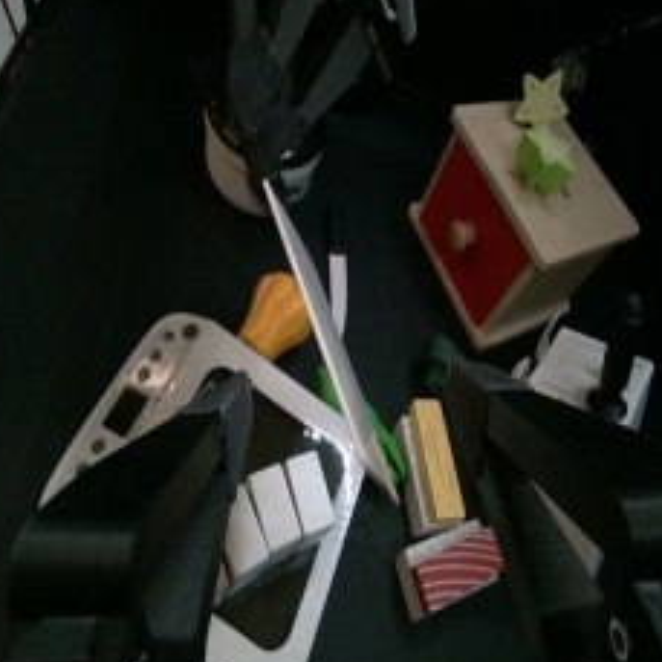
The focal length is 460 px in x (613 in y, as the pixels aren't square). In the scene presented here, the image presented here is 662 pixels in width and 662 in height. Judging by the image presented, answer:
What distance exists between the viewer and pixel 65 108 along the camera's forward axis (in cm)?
44.5

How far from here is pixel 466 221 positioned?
44.8 centimetres

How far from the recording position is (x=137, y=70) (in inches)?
19.76

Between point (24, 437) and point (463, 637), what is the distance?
1.081 feet

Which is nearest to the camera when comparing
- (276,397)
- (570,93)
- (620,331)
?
(620,331)

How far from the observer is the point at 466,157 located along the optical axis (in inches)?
17.16

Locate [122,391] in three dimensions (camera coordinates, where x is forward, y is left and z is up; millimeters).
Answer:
(318, 147, -32)

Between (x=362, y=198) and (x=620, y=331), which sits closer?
(x=620, y=331)

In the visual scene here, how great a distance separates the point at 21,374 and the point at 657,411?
616mm

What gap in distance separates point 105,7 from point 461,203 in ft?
1.48

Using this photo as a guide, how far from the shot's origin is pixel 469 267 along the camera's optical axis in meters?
0.46

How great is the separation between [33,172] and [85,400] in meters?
0.18

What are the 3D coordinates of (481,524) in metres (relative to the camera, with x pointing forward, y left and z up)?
(0.381, -0.126, -0.122)

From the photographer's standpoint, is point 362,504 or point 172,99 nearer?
point 362,504

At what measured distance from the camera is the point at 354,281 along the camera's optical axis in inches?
17.86

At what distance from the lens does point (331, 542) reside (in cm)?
30.8

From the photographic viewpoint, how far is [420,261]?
1.623ft
